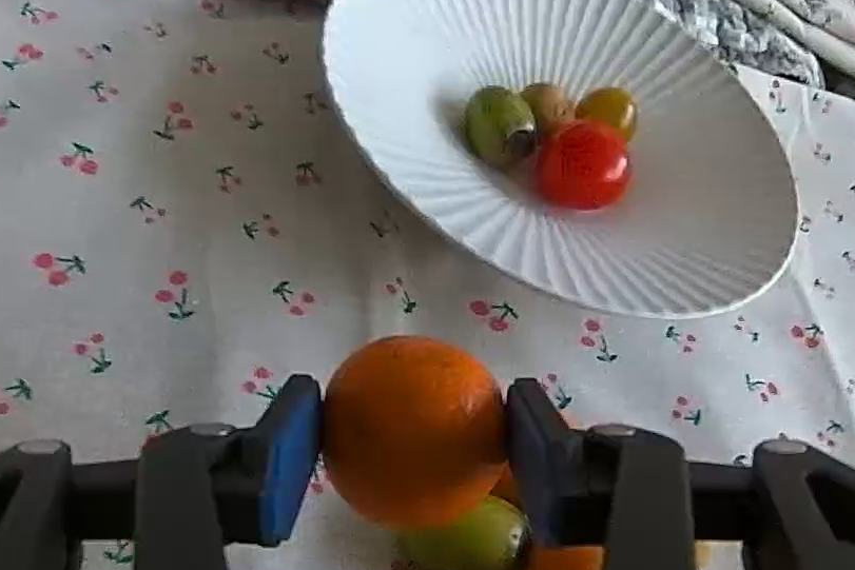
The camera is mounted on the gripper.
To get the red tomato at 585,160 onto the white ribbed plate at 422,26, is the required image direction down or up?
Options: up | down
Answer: up
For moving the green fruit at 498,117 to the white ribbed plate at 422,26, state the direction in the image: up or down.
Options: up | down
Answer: up
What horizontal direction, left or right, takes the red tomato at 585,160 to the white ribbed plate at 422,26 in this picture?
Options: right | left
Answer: left
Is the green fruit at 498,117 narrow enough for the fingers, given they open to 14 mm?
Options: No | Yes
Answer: No
